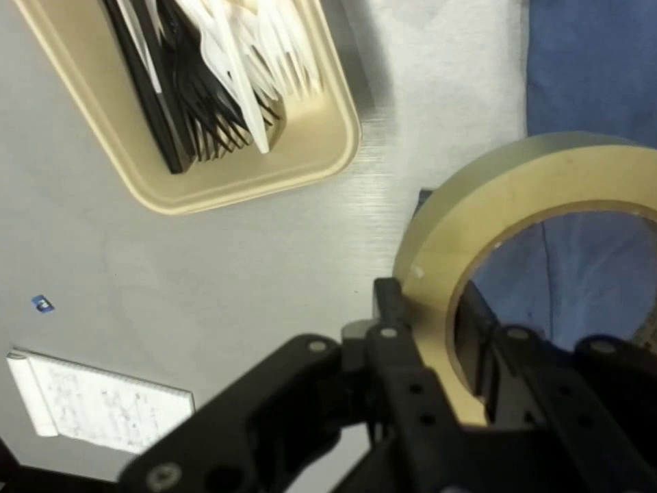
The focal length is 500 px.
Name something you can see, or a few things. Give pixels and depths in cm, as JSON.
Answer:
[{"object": "tape roll", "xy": [628, 174], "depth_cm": 13.3}]

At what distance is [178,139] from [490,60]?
0.185 m

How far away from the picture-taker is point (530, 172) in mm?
135

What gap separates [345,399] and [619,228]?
0.241m

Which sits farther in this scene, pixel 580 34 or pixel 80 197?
pixel 80 197

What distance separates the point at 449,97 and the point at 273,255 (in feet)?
0.547

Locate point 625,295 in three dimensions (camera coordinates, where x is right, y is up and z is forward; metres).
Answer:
(0.186, -0.031, 0.315)

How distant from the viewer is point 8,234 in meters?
0.427

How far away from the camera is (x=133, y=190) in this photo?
0.301m

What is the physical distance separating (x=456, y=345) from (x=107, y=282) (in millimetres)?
357

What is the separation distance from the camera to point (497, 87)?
0.883 feet

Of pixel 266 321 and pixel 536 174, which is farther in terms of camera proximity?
pixel 266 321

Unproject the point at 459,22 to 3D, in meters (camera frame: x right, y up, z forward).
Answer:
(0.067, 0.114, 0.256)

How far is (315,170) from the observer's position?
26.4cm

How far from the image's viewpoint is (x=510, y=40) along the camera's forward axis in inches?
10.06

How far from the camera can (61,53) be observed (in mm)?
268

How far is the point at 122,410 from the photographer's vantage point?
0.533 meters
